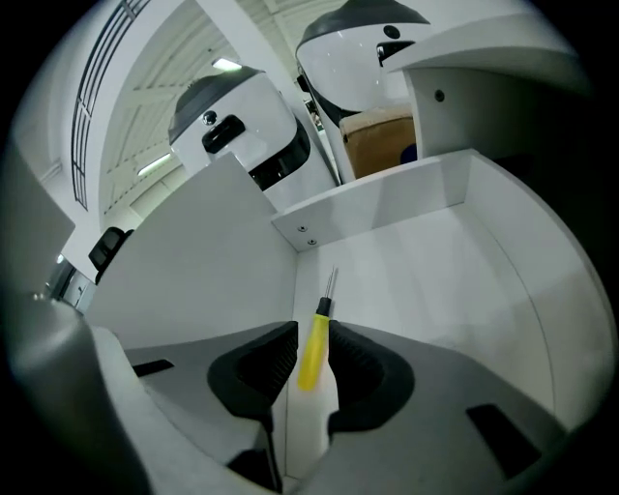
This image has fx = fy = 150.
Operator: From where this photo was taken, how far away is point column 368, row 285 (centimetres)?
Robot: The camera is 17.0 cm from point column 368, row 285.
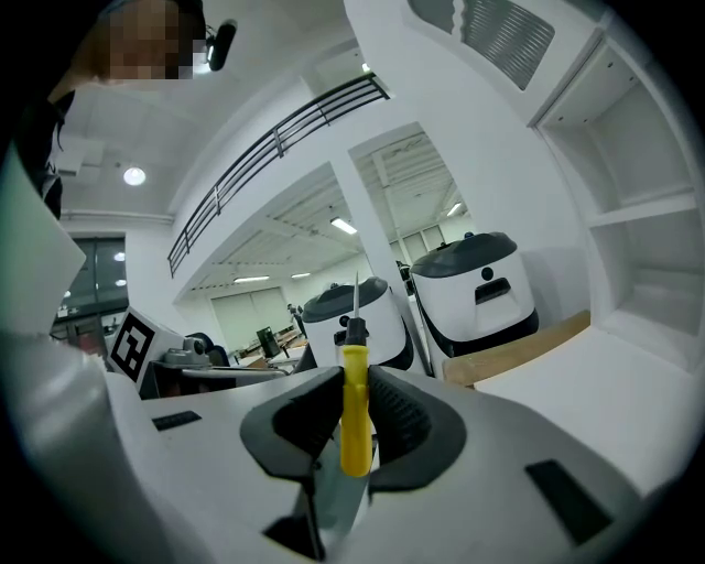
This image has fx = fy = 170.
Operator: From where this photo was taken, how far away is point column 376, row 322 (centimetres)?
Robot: The camera is 77.5 cm from point column 376, row 322.
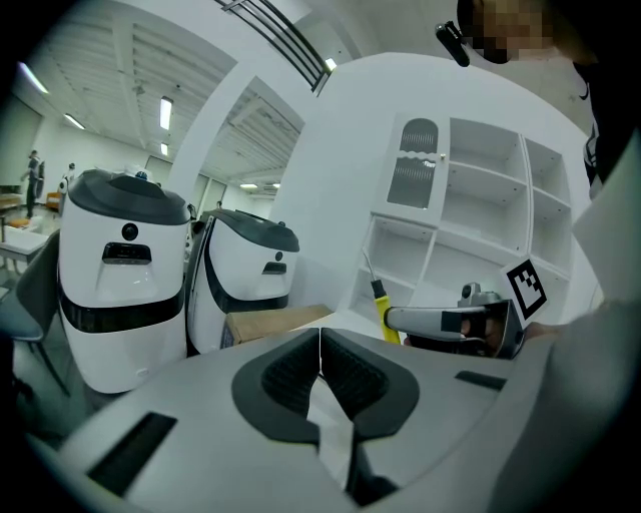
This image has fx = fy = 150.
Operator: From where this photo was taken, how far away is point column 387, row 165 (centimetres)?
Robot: The camera is 65.7 cm from point column 387, row 165.
